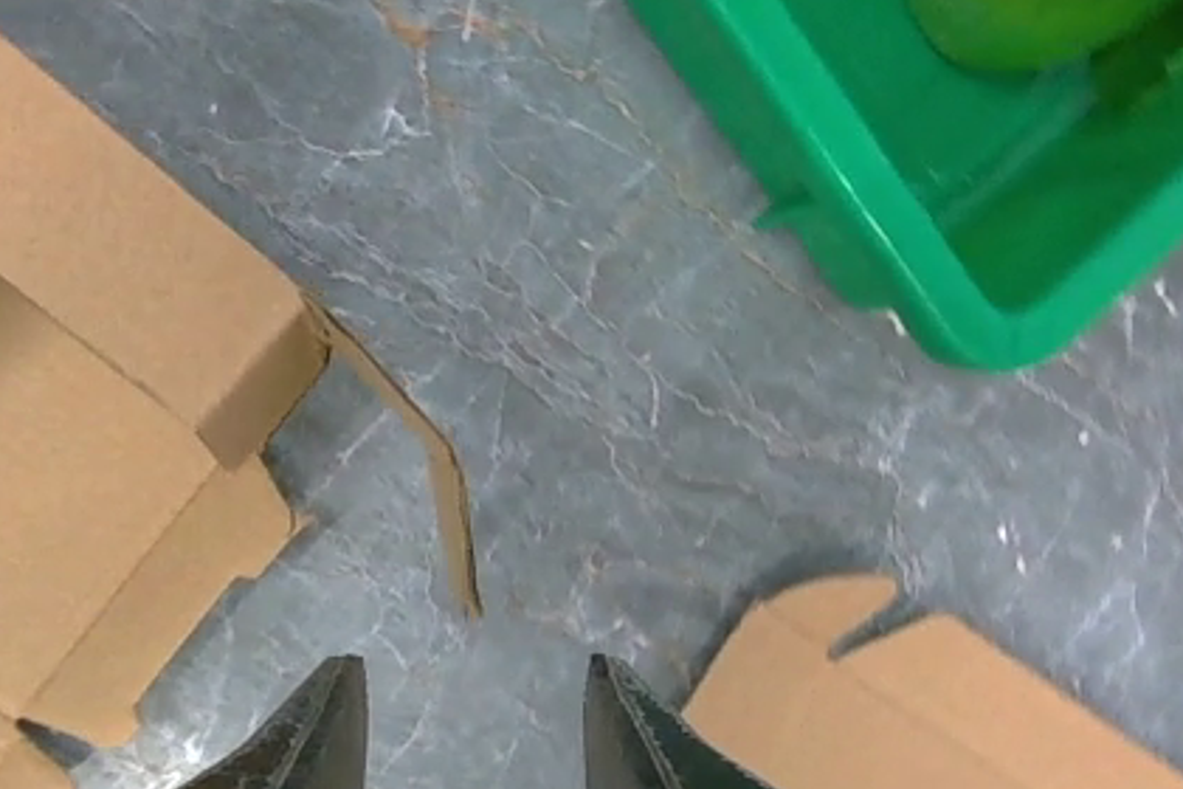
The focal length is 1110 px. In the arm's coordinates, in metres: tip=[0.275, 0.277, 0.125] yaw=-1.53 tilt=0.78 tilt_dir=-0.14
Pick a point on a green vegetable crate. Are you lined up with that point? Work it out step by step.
Green vegetable crate: at (984, 207)
Spot straight below the gripper: (387, 569)
Error right in the image ≈ 0.143 m
Error up in the image ≈ 0.085 m
Image right, in the arm's axes = (cos(yaw), sin(yaw)) = (cos(-1.53), sin(-1.53)) = (0.041, -0.999)
Image up, in the arm's axes = (-sin(yaw), cos(yaw)) = (0.999, 0.041)
Move = error right × image right + error up × image up = 0.143 × (0.041, -0.999) + 0.085 × (0.999, 0.041) = (0.091, -0.139) m
New position = tip + move = (0.275, 0.277) + (0.091, -0.139) = (0.366, 0.138) m
Length of the move = √(0.091² + (-0.139)²) = 0.166 m
Lined up (within 0.02 m)? 0.166 ≥ 0.02, so no
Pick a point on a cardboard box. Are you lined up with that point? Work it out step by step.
Cardboard box: at (947, 756)
Spot straight below the gripper: (387, 569)
Error right in the image ≈ 0.148 m
Error up in the image ≈ -0.054 m
Image right, in the arm's axes = (cos(yaw), sin(yaw)) = (cos(-1.53), sin(-1.53)) = (0.041, -0.999)
Image up, in the arm's axes = (-sin(yaw), cos(yaw)) = (0.999, 0.041)
Move = error right × image right + error up × image up = 0.148 × (0.041, -0.999) + (-0.054) × (0.999, 0.041) = (-0.048, -0.150) m
New position = tip + move = (0.275, 0.277) + (-0.048, -0.150) = (0.227, 0.127) m
Length of the move = √((-0.048)² + (-0.150)²) = 0.157 m
Lined up (within 0.02 m)? 0.157 ≥ 0.02, so no
